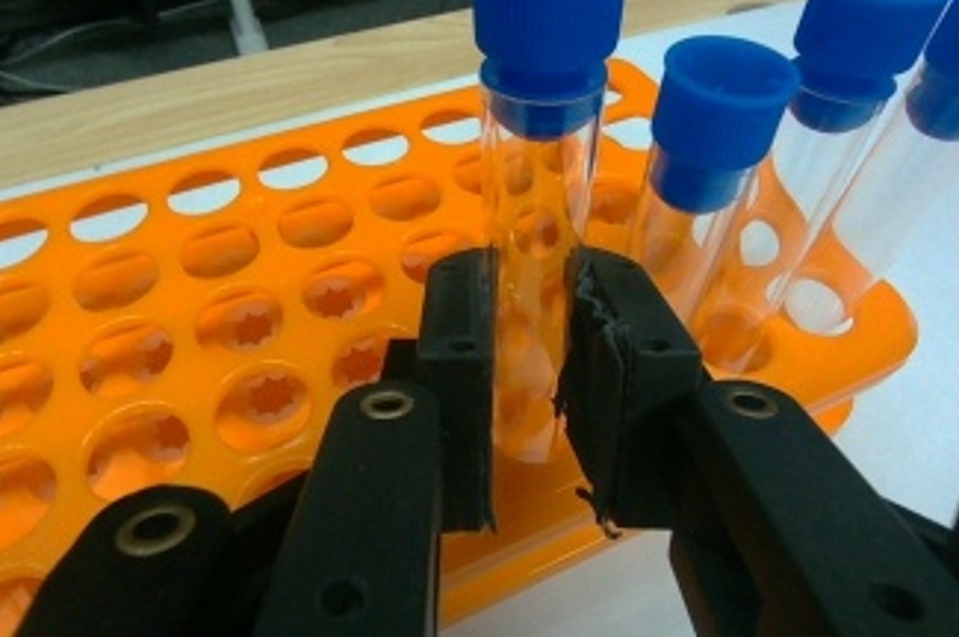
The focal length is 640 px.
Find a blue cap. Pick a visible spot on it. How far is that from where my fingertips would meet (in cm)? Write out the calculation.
Where the fingertips would meet: pixel (523, 327), depth: about 11.4 cm
Blue cap: pixel (733, 84), depth: about 7.7 cm
Ahead = object depth - fingertip depth = 7.7 - 11.4 = -3.7 cm
Right of the fingertips: about 2.2 cm
Down from the fingertips: about -3.2 cm
Distance = sqrt(ahead^2 + right^2 + down^2) = sqrt((-3.7)^2 + 2.2^2 + (-3.2)^2) = 5.4 cm
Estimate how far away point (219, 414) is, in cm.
12.0
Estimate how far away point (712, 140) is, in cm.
7.8
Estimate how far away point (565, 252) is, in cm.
7.6
